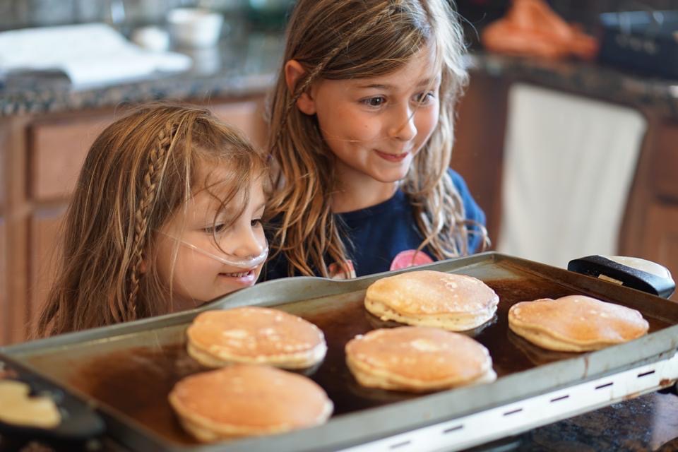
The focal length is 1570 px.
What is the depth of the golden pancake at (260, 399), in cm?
106.0
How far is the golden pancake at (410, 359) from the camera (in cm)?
113.6
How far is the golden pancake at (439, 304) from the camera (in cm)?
124.5
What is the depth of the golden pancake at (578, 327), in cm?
121.5
